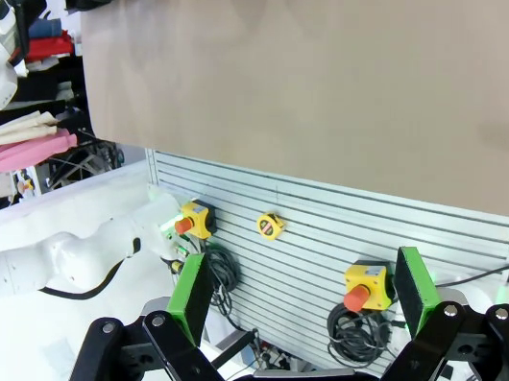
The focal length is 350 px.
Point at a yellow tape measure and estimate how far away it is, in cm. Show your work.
Location: (271, 226)
Opposite edges: (260, 216), (279, 234)
Apparent size = √((279 - 260)² + (234 - 216)²) = 26 px
Physical size ≈ 5.8 cm
Depth = focal length · physical size / apparent size = 350 · 5.8 / 26 = 78.1 cm
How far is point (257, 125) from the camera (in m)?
0.535
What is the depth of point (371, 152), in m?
0.438
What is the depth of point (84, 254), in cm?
70.6
